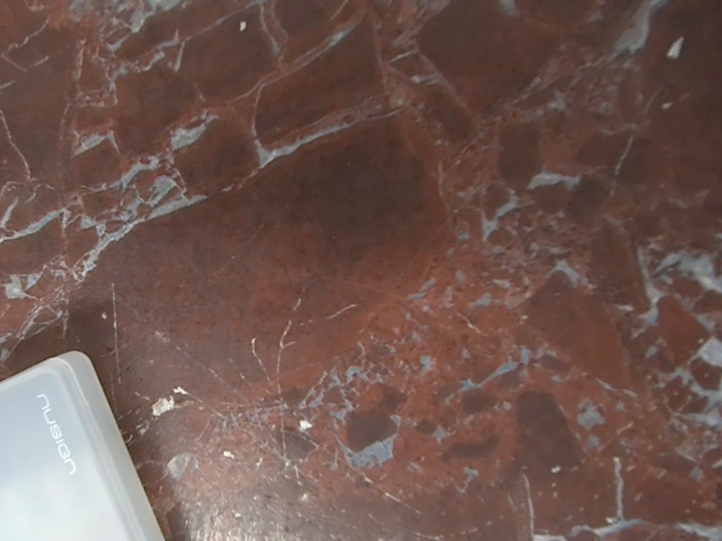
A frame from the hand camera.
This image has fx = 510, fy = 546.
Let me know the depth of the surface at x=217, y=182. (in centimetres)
Along the camera's viewing axis, the surface at x=217, y=182 is 17.4 centimetres out.
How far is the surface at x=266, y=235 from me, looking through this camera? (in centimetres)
The surface at x=266, y=235 appears at a camera distance of 17.8 centimetres.
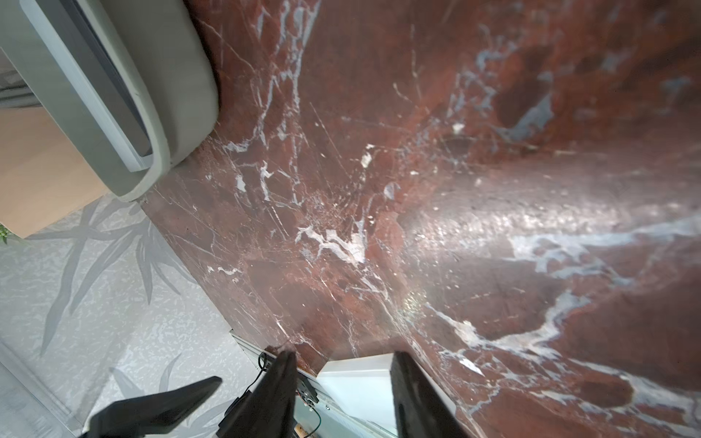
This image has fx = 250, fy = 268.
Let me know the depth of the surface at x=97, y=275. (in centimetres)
Along the camera's viewing axis, the surface at x=97, y=275 is 60.6 centimetres out.
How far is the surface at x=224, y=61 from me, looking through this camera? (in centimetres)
The surface at x=224, y=61 appears at a camera distance of 17.3 centimetres.
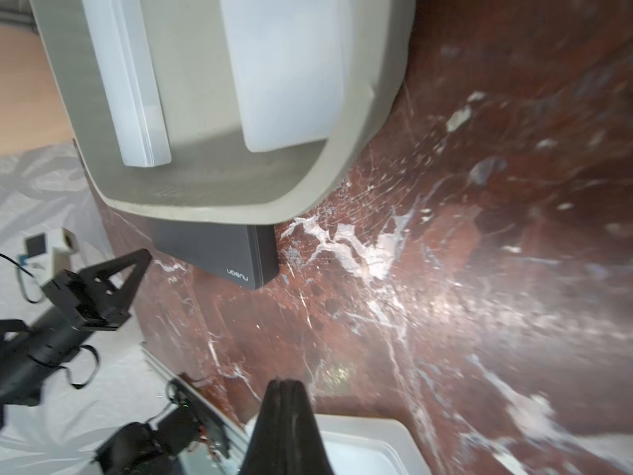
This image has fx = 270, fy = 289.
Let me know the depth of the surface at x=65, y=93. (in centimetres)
Along the camera's viewing axis, the surface at x=65, y=93 is 25.0 centimetres out.
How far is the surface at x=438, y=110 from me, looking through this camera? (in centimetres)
The surface at x=438, y=110 appears at a camera distance of 12.0 centimetres.
